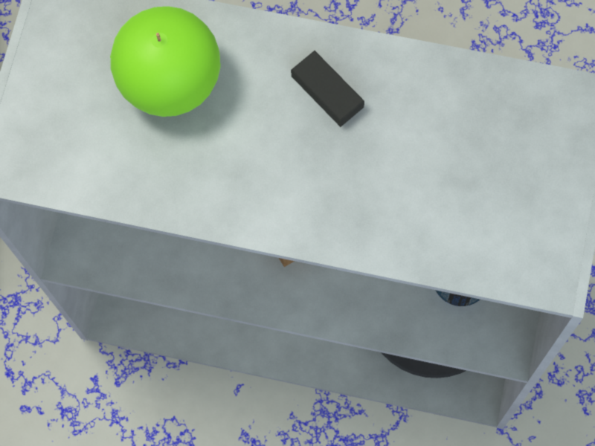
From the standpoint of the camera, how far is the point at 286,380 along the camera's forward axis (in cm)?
154.7

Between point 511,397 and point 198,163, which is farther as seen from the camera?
point 511,397

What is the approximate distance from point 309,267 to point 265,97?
26.7 centimetres

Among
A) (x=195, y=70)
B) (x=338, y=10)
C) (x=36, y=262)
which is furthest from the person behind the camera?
(x=338, y=10)

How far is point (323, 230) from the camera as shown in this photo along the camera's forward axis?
41.76 inches

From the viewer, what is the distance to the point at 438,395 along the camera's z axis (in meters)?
1.537

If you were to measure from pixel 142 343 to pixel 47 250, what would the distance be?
267mm

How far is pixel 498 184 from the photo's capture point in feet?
3.504

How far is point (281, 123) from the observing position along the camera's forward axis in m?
1.088

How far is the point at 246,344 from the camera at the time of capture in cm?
156.0

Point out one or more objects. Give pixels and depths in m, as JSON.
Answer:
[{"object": "block", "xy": [327, 88], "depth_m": 1.079}]

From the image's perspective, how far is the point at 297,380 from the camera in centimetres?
154.7

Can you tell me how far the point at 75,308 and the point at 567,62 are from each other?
648 millimetres

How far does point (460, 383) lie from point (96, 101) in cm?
62.0

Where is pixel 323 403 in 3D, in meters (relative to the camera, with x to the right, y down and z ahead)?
(0.029, 0.199, 1.546)

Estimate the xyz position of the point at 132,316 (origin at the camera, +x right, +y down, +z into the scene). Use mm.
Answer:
(-186, 105, 1573)

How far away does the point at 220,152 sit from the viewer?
108.2 centimetres

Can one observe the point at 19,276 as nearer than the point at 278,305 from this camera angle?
No
